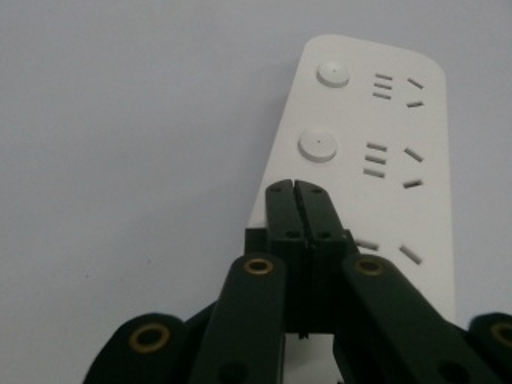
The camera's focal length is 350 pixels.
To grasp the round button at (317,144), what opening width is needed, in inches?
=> 0.6
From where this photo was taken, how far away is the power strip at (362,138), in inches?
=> 5.3
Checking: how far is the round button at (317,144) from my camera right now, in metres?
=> 0.129
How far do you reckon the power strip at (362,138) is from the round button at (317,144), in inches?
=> 0.8
